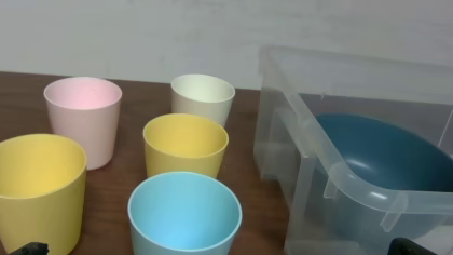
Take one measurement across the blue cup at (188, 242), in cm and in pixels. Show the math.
Real size ≈ 6.1 cm
Opposite edges: (133, 242), (231, 242)
Apparent size = 231 − 133 = 98 px
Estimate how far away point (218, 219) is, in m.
0.26
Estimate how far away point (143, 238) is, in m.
0.21
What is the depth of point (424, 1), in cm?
58.5
